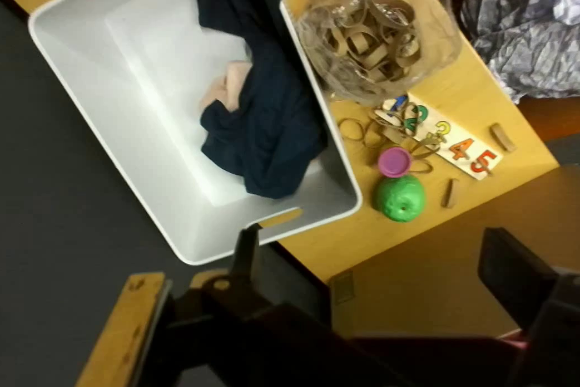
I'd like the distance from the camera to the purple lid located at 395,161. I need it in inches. 24.8 in
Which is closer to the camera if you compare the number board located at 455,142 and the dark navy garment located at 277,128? The dark navy garment
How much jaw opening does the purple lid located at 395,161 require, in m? 0.052 m
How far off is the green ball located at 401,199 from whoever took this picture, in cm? 64.1 cm
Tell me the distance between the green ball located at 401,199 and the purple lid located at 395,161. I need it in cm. 6.0 cm
